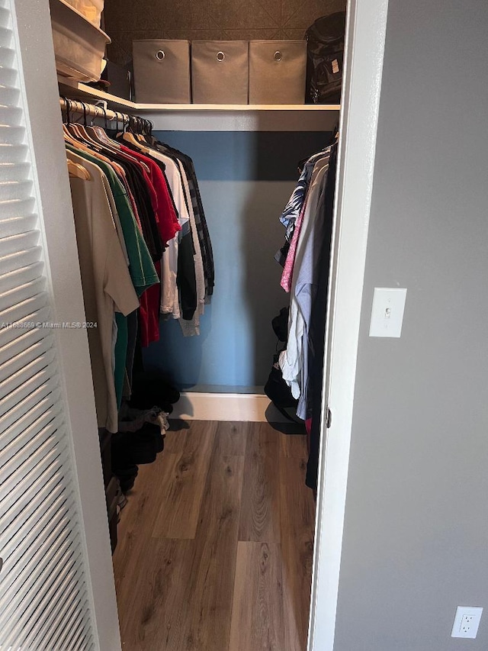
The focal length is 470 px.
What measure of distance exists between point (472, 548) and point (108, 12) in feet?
8.70

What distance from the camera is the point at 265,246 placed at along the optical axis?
102 inches

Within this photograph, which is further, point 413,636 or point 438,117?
point 413,636

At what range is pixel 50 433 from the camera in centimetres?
99

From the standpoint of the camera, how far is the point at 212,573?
183 centimetres

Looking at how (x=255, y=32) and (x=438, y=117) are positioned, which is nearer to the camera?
(x=438, y=117)

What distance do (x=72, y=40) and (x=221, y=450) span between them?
1980 mm

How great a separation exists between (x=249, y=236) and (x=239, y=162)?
384 mm

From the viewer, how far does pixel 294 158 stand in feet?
7.95

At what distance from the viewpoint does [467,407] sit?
42.2 inches

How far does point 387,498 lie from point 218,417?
180 centimetres

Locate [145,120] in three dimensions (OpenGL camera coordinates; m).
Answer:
(-0.47, 0.99, -2.27)

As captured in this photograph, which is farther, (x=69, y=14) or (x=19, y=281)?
(x=69, y=14)

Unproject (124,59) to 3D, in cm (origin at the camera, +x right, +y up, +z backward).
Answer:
(-59, 131, -231)

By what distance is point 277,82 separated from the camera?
7.01 feet

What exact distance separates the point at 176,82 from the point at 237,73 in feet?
0.92

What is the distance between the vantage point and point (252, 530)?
2.03 metres

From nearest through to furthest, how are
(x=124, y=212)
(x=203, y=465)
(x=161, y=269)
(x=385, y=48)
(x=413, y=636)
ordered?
(x=385, y=48)
(x=413, y=636)
(x=124, y=212)
(x=161, y=269)
(x=203, y=465)

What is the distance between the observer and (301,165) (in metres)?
1.84

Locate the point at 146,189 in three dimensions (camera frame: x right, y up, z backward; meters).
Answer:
(-0.37, 0.52, -1.79)

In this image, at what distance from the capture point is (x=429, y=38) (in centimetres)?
83

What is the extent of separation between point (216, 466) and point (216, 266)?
1.07 meters

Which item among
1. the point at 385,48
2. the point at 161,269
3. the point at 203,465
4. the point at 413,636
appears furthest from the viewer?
the point at 203,465
